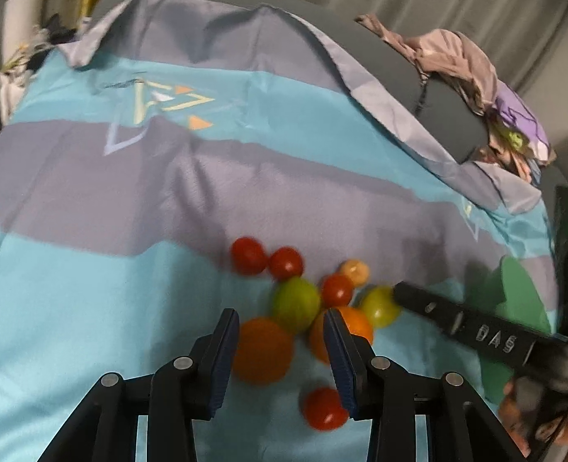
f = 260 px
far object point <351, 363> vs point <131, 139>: point <131, 139>
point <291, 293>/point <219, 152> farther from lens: point <219, 152>
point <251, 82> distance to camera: 40.7 cm
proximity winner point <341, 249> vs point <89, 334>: point <89, 334>
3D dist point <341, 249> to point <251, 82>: 35.2 cm
